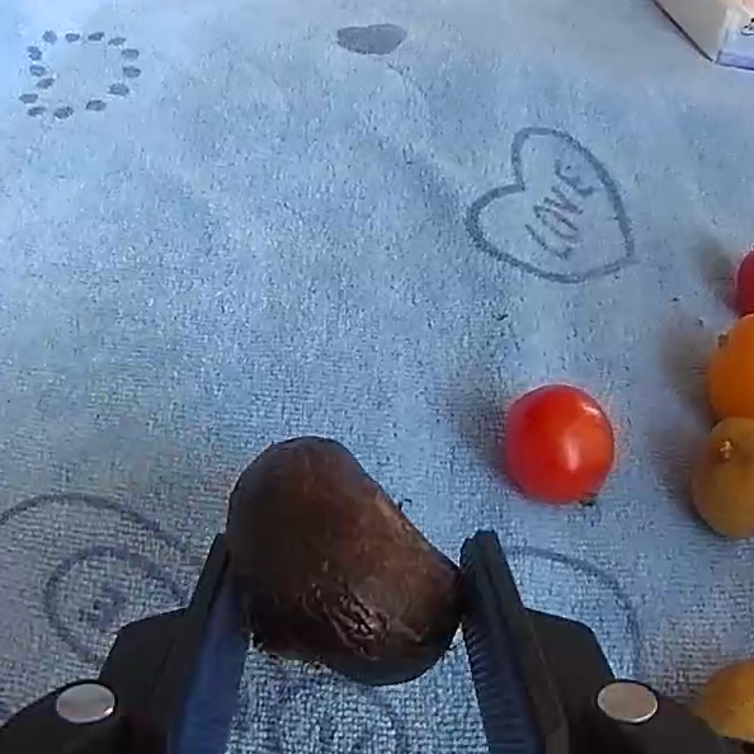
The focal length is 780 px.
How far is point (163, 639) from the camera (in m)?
0.087
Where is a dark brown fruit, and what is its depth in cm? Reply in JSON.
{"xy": [338, 580], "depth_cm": 10.0}
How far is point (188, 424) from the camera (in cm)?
18.6
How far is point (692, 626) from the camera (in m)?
0.159
